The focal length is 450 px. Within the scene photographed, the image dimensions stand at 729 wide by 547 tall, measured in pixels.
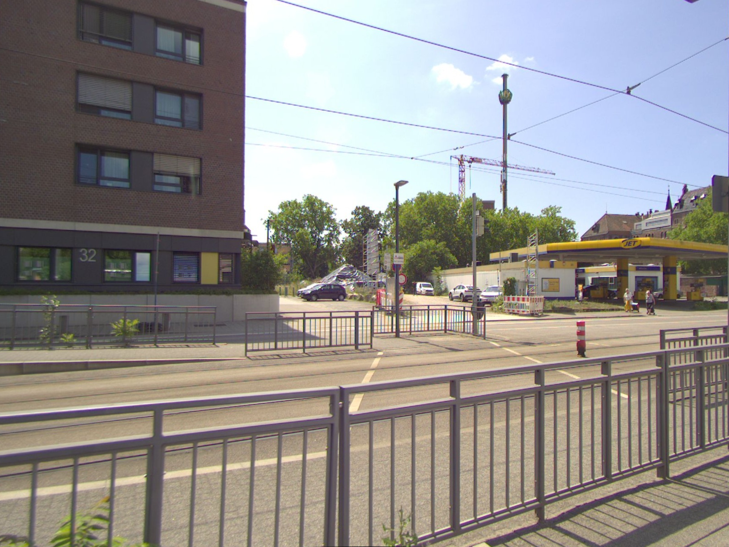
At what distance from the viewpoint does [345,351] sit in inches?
410

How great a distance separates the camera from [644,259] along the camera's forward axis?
64.3 m

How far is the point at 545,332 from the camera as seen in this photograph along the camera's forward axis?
14242 mm

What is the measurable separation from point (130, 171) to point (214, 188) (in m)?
3.49

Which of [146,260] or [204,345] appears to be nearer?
[204,345]

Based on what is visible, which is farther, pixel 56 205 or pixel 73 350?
pixel 56 205

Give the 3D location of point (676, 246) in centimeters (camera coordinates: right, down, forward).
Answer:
(3020, -253, 4307)

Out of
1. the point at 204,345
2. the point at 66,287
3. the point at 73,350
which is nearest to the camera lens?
the point at 73,350

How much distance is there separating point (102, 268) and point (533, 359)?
17927mm

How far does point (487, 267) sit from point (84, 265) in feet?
110

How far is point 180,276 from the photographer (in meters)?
20.6

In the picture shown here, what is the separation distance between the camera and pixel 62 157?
18.5 metres

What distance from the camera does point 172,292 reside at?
19.2 meters

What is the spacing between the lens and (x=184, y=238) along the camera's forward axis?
20490 millimetres

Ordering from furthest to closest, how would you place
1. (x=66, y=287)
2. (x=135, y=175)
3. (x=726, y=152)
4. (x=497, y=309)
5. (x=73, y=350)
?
(x=497, y=309), (x=135, y=175), (x=66, y=287), (x=73, y=350), (x=726, y=152)

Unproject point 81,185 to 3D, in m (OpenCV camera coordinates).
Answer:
(-11.71, -3.49, 18.74)

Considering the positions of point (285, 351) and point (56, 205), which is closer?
point (285, 351)

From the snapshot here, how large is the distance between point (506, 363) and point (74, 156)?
19248 millimetres

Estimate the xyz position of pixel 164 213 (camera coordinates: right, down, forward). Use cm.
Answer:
(-886, -256, 2007)

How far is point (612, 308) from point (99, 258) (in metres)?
28.6

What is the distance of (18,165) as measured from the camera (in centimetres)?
1783

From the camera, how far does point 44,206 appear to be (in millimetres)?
18170

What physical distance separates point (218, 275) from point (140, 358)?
12.6 metres
